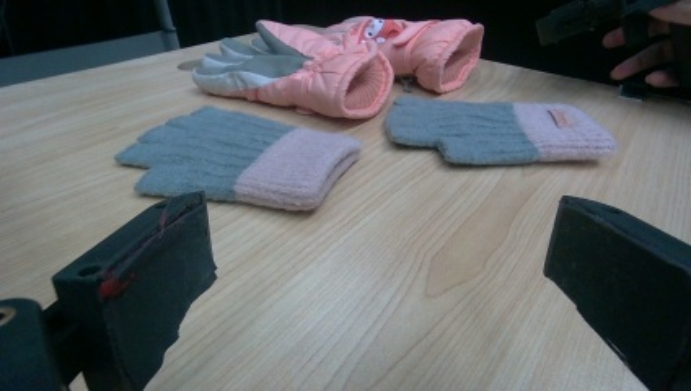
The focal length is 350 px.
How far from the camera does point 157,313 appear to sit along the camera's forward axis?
2.72 inches

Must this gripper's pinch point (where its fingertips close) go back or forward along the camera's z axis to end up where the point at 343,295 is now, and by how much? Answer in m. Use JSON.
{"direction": "forward", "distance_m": 0.044}

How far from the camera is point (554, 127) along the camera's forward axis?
0.254 metres

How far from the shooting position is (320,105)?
28.1 centimetres

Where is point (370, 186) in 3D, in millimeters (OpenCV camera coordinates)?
(17, -5, 224)

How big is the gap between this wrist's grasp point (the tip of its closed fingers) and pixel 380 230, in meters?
0.080

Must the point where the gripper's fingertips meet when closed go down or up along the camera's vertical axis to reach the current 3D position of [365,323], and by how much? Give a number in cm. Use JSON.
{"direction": "down", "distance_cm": 4.6}

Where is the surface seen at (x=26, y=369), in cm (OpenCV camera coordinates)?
(-4.2, 2.3, 4.6)

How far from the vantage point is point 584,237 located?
0.079 metres

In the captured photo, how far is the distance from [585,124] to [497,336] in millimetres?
193

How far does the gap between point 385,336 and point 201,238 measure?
0.087m

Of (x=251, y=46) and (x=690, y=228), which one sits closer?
(x=690, y=228)

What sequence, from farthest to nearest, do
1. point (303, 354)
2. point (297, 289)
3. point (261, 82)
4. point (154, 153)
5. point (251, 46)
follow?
point (251, 46), point (261, 82), point (154, 153), point (297, 289), point (303, 354)

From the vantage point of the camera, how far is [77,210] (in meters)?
0.203

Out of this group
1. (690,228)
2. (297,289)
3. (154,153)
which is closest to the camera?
(297,289)

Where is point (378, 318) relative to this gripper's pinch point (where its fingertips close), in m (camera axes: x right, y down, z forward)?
(0.004, 0.045, 0.034)

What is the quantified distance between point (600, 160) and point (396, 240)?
0.580ft

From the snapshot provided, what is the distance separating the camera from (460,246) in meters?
0.181

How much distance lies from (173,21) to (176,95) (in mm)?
1351

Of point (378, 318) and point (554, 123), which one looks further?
point (554, 123)

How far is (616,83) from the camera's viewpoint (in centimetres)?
38.5

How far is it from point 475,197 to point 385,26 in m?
0.242

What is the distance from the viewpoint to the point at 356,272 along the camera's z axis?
6.56 inches

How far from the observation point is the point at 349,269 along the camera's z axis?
16.9 cm

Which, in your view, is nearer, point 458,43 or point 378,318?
point 378,318

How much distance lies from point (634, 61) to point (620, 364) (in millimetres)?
348

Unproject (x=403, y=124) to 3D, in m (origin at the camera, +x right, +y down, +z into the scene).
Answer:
(0.046, -0.054, 0.272)
